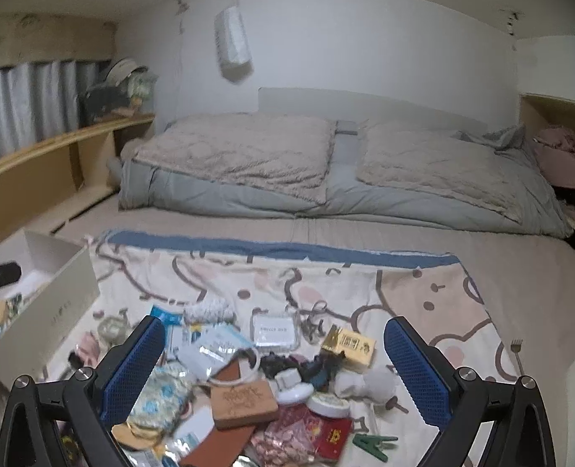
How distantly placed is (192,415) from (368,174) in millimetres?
800

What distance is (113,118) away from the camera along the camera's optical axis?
92.0 centimetres

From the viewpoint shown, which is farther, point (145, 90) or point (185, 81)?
point (185, 81)

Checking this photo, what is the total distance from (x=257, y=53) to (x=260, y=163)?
1.982 ft

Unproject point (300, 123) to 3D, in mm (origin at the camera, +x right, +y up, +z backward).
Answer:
(53, 427, -949)

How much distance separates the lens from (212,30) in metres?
0.91

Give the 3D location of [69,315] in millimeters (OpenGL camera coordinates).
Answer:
(-388, -143, -324)

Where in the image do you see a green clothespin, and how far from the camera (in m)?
(374, 444), 0.209 m

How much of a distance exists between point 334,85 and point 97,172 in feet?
3.72

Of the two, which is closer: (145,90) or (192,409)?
(192,409)

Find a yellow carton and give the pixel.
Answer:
(351, 347)

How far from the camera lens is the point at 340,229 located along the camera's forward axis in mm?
740

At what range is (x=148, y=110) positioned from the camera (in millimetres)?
1065

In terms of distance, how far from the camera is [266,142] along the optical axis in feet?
2.86

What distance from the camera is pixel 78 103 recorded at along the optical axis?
0.84 meters

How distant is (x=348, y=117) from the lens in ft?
3.44

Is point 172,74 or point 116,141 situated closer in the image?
point 116,141

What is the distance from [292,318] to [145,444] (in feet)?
0.96

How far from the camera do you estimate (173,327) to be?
1.185 ft
